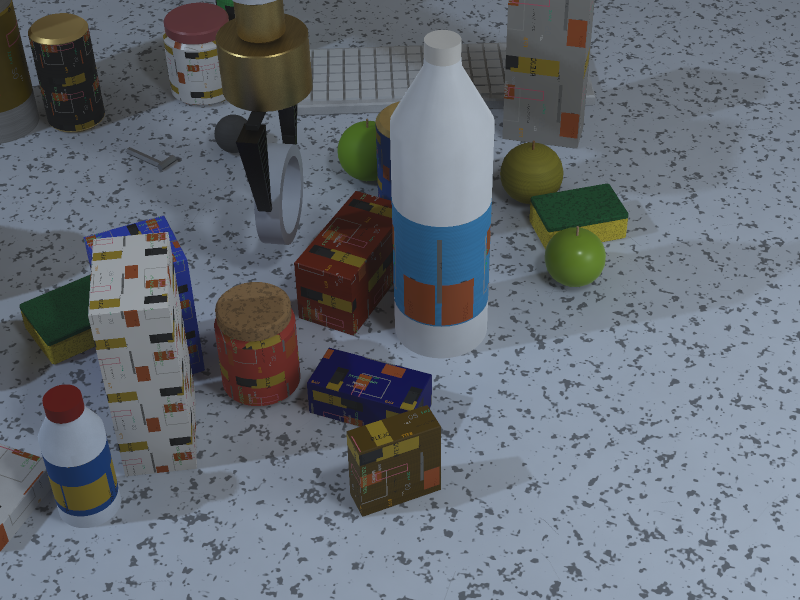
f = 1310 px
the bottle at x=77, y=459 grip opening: 5.0 cm
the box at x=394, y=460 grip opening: 7.8 cm
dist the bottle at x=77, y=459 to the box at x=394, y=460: 24.9 cm
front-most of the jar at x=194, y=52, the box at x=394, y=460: The box
